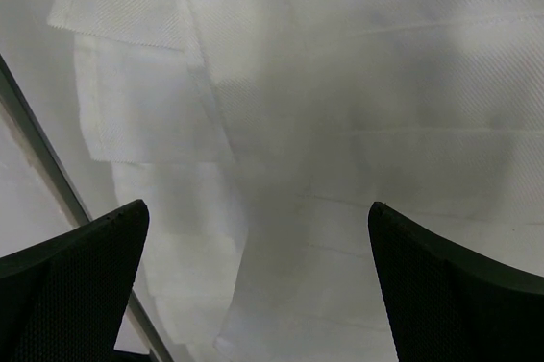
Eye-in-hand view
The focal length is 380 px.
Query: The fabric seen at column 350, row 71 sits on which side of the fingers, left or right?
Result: right
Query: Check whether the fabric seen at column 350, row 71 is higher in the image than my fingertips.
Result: yes
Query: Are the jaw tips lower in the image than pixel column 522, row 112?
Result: yes
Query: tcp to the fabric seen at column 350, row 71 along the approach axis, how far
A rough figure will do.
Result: 0.04 metres
